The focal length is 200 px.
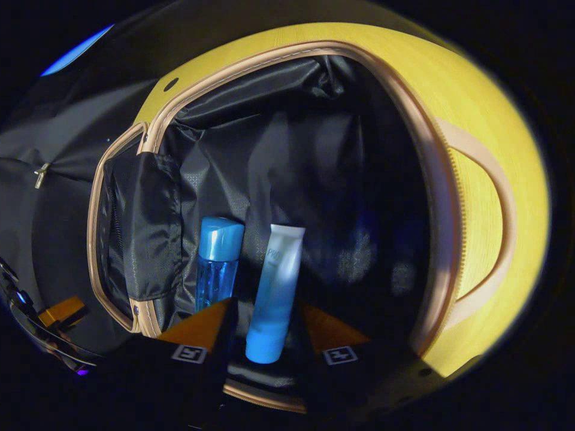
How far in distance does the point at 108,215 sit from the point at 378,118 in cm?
39.1

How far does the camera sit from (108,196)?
0.234 m

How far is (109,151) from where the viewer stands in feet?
0.751

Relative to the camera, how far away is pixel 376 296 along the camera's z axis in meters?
0.113

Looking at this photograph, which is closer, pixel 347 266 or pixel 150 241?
pixel 347 266

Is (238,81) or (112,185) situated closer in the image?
(238,81)

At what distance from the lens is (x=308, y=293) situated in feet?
0.455

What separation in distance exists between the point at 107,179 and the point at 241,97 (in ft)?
1.031

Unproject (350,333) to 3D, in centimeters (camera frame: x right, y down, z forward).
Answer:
(3.7, 7.1, 8.2)

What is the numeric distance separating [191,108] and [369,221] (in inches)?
8.66

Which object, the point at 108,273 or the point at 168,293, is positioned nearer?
the point at 168,293

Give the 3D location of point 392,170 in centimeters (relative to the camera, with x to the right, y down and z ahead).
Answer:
(7.2, -3.4, 11.3)

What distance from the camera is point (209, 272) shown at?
0.139 meters

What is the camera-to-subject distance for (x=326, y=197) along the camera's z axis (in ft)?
0.466

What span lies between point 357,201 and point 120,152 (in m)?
0.383

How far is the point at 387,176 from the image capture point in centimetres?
11.7

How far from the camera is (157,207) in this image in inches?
6.34
